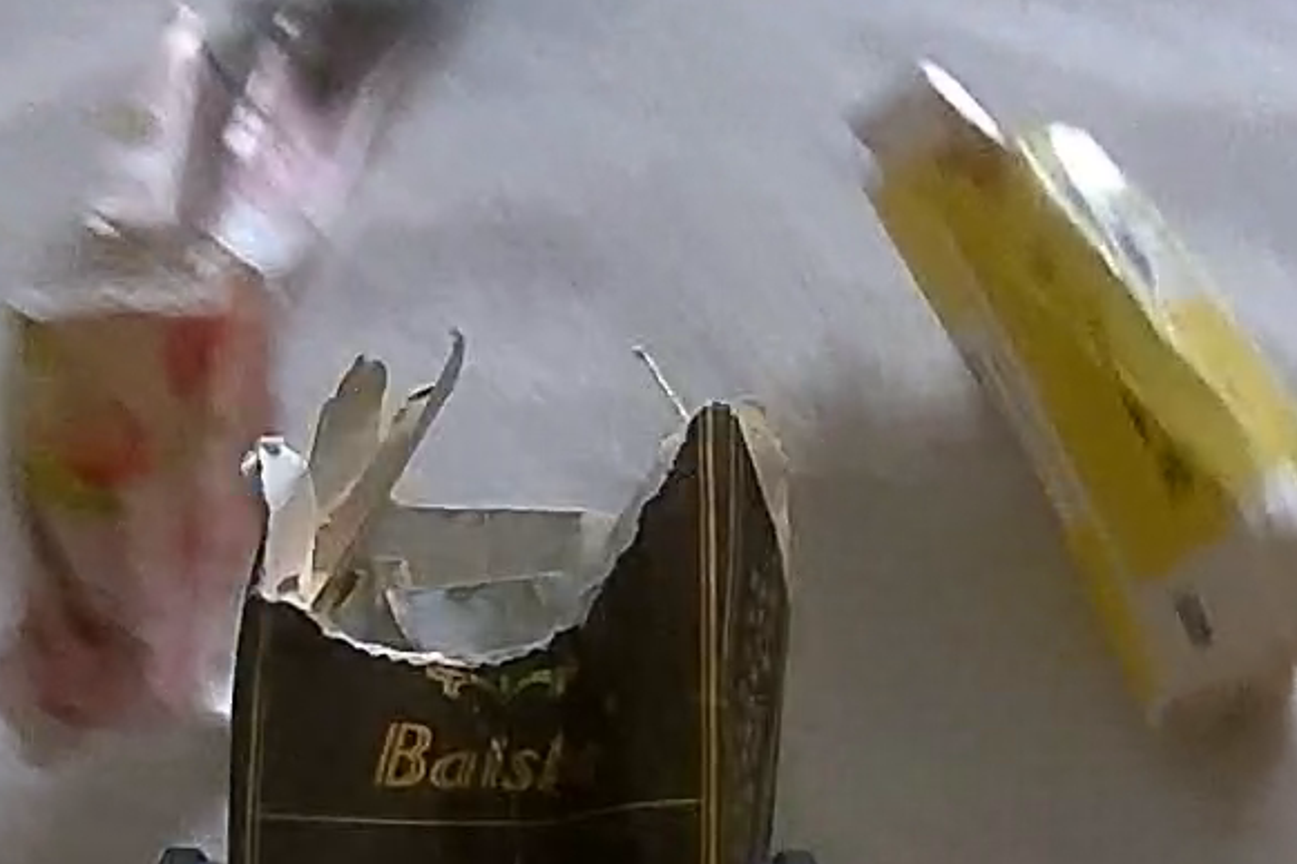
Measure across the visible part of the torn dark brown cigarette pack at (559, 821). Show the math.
Physical size: about 4.6 cm
Edges: (231, 798), (768, 836)
Size in pixels = sqrt((768 - 231)^2 + (836 - 798)^2) = 538 px
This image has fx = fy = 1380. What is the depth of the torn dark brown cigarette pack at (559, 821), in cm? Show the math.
Depth = focal length * physical size / size in pixels = 1380 * 4.6 / 538 = 11.8 cm
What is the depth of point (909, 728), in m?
0.22
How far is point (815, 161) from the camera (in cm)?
29.6
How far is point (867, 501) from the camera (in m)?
0.25
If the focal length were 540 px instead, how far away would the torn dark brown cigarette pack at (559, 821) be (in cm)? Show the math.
Depth = focal length * physical size / size in pixels = 540 * 4.6 / 538 = 4.6 cm
